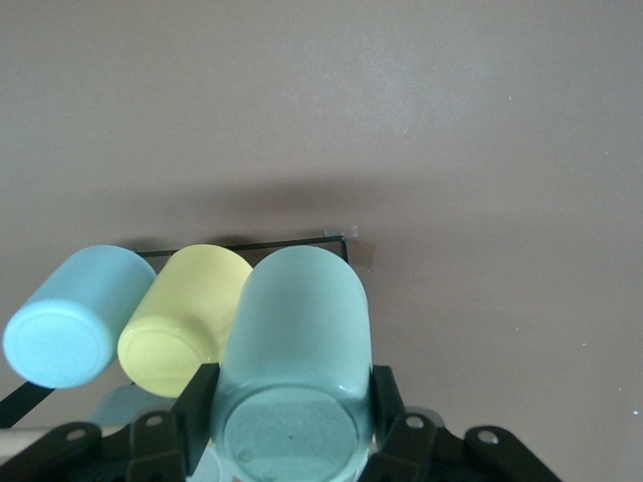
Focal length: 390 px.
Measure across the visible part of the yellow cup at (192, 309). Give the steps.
Real size ≈ 10.2 cm
Opposite edges: (146, 389), (227, 250)
Apparent size = sqrt((227 - 146)^2 + (389 - 250)^2) = 161 px
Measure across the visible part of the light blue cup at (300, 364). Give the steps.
Real size ≈ 5.6 cm
Opposite edges: (222, 364), (371, 364)
Apparent size = 371 - 222 = 149 px
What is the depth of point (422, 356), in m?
0.387
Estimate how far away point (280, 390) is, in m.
0.125
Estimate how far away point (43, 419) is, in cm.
42.7
